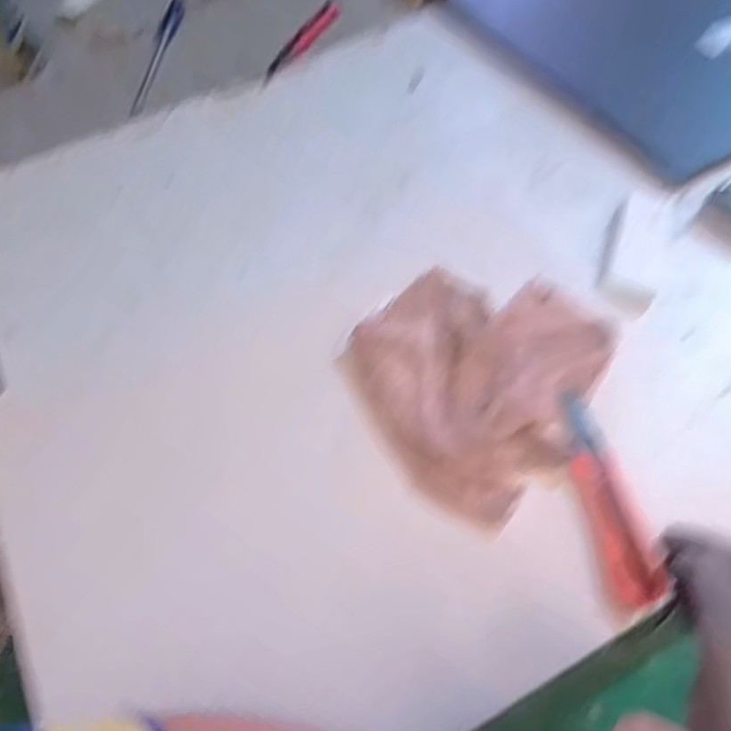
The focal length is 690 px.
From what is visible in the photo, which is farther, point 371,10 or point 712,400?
point 371,10

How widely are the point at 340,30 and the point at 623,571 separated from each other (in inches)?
35.39

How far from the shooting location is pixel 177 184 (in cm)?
85.4

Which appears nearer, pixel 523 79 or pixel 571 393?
pixel 571 393

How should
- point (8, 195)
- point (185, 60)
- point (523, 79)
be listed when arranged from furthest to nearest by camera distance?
1. point (185, 60)
2. point (523, 79)
3. point (8, 195)

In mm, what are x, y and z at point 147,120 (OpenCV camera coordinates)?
(-297, -333, 937)

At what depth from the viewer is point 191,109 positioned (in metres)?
0.951

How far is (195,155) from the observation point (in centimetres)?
88.3

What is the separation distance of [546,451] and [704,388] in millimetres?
196

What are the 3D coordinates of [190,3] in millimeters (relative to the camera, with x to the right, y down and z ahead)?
(-272, -561, 1066)

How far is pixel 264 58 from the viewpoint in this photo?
3.396 ft

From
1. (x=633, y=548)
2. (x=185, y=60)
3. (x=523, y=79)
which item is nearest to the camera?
(x=633, y=548)

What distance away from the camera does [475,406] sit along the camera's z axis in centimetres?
60.2

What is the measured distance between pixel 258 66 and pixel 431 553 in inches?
31.44

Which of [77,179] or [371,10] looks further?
[371,10]

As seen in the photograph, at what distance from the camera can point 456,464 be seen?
577 mm

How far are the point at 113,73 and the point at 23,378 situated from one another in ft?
2.083

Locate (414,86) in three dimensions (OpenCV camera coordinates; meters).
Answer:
(0.067, -0.383, 0.944)

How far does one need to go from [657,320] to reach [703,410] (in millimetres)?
103

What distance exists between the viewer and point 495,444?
58.0 centimetres

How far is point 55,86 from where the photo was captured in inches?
40.96

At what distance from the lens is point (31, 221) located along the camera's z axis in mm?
812

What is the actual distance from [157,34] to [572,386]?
0.835m
